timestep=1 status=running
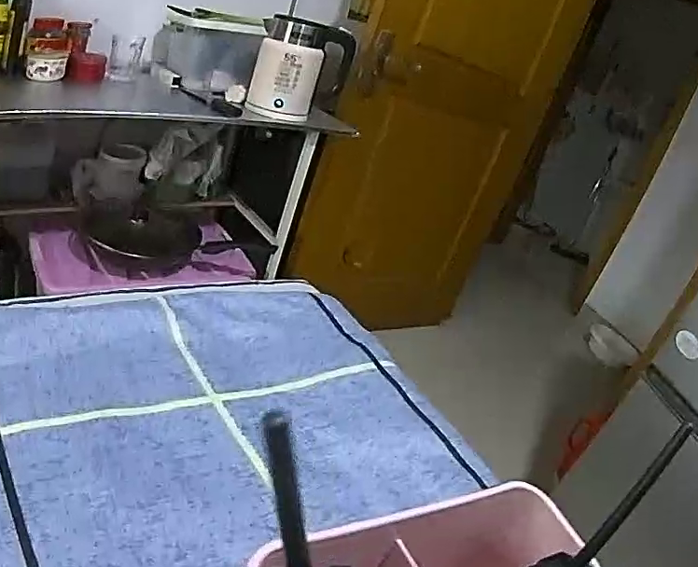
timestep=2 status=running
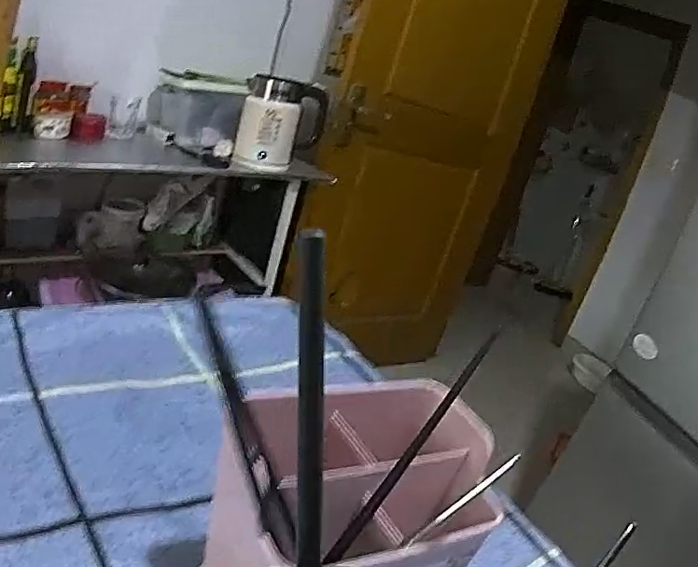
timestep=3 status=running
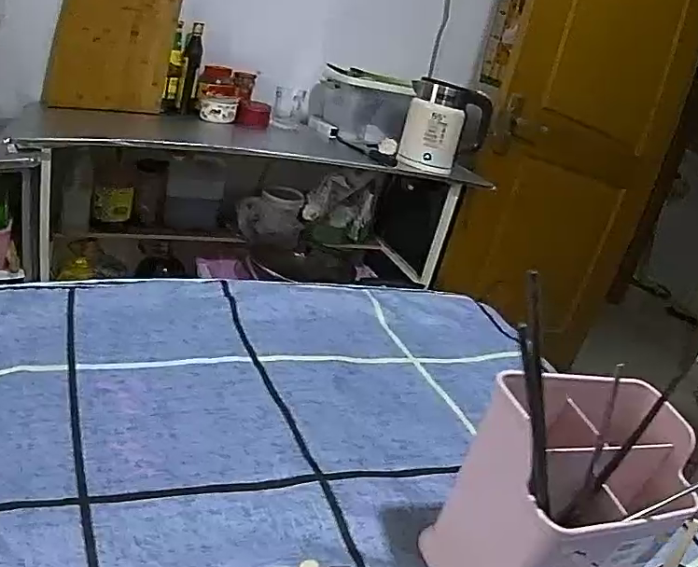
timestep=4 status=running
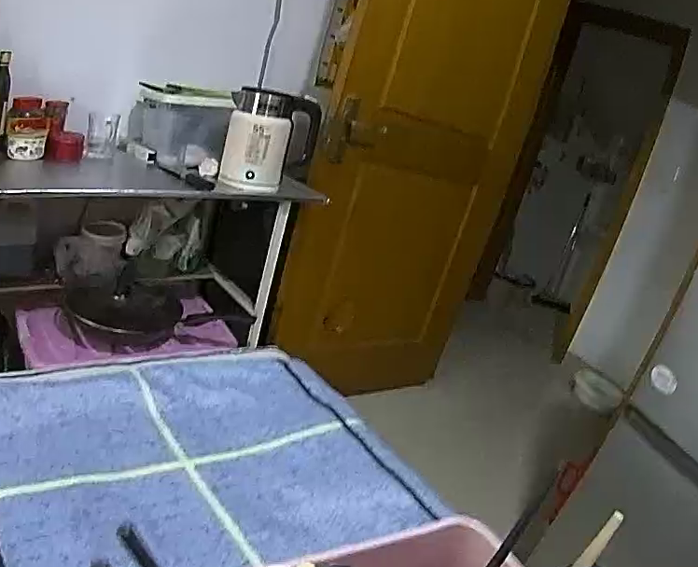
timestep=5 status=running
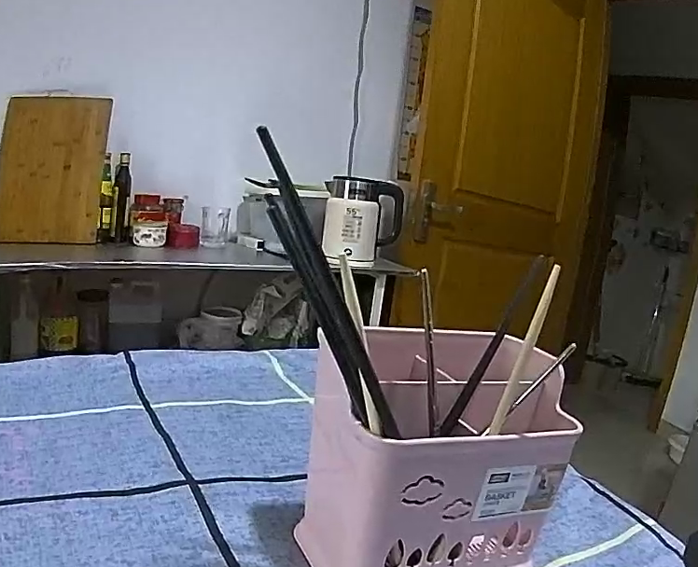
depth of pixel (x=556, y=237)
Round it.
Close to 7 ft.
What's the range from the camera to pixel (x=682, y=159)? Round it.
About 10 ft.
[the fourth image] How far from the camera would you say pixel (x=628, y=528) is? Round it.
I'd say 3 ft.
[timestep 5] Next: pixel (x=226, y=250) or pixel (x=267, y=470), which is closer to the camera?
Should be pixel (x=267, y=470).
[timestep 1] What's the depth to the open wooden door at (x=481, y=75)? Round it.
Its depth is about 5 ft.
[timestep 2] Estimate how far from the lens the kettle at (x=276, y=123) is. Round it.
4 ft, roughly.
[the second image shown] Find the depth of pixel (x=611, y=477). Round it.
Roughly 4 ft.
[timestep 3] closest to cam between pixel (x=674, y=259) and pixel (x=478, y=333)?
Pixel (x=478, y=333), it seems.
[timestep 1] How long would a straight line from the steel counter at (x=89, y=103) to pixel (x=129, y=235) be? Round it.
~1 ft
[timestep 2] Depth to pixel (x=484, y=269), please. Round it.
It's 12 ft away.
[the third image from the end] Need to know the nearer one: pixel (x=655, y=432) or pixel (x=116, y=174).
Pretty sure it's pixel (x=655, y=432).
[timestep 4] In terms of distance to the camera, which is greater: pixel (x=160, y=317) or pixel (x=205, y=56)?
Looks like pixel (x=205, y=56).
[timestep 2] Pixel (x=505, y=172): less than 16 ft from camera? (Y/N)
Y.
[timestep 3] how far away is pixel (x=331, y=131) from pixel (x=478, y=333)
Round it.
roughly 4 ft
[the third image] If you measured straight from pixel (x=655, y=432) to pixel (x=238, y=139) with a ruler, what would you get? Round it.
That's roughly 4 ft.
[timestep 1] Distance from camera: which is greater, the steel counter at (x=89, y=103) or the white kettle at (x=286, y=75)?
The white kettle.
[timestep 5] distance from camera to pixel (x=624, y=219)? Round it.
Close to 12 ft.
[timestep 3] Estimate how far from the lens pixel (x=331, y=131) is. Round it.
About 5 ft.
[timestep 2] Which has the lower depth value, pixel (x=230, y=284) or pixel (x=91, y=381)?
Looks like pixel (x=91, y=381).
